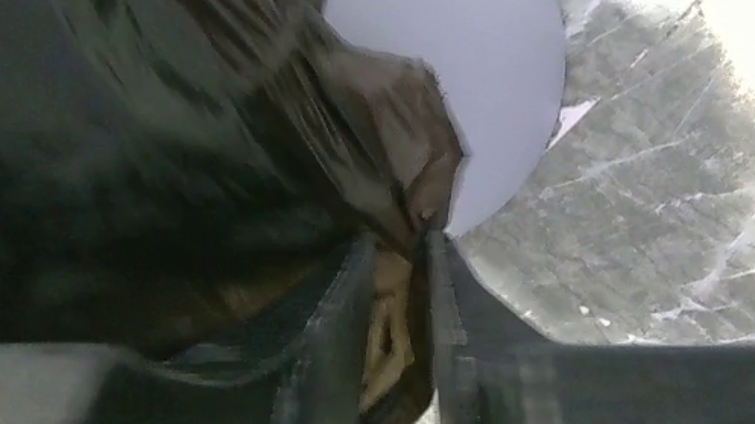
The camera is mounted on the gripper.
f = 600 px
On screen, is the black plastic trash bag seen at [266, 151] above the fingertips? Yes.
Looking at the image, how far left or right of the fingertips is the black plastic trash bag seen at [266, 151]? About 28 millimetres to the left.
